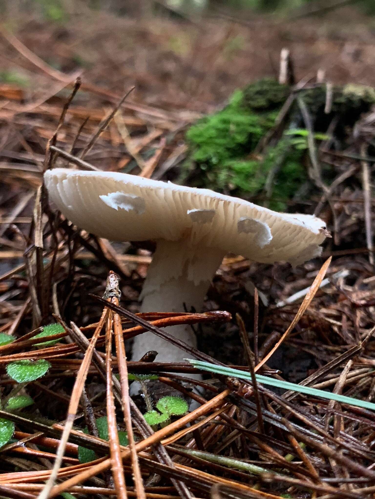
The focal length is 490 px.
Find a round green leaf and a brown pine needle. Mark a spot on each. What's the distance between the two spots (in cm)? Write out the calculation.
Round green leaf: pixel (27, 369), depth: about 12.5 cm
Brown pine needle: pixel (300, 311), depth: about 14.7 cm
Difference across the image: about 7.6 cm
Depth difference = 14.7 - 12.5 = 2.2 cm
Distance = sqrt(difference across the image^2 + depth difference^2) = sqrt(7.6^2 + 2.2^2) = 7.9 cm
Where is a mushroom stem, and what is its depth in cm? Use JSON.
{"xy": [176, 293], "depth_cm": 17.1}
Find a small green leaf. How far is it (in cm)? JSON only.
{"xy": [102, 434], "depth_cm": 11.9}
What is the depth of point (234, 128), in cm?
24.9
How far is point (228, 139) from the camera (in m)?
0.245
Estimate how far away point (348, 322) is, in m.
0.177
